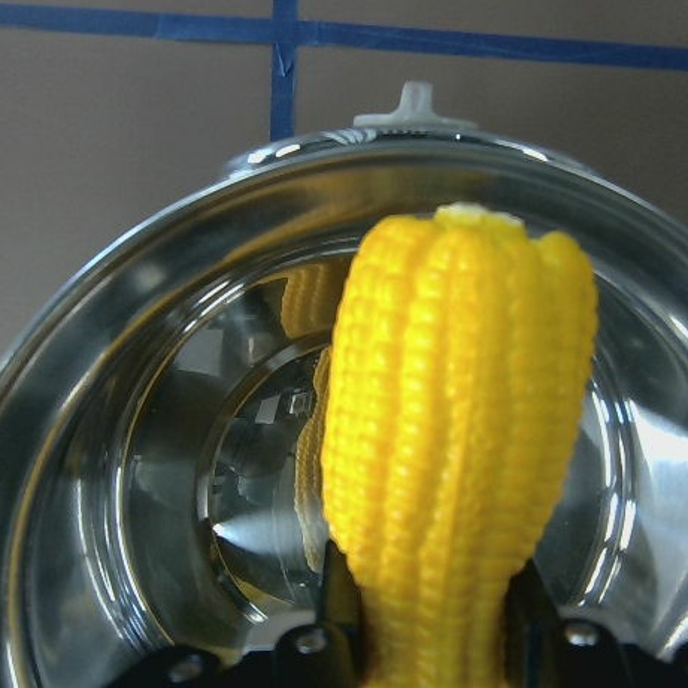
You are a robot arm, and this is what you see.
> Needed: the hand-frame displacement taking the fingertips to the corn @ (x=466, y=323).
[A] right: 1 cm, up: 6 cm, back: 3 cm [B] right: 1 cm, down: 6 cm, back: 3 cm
A
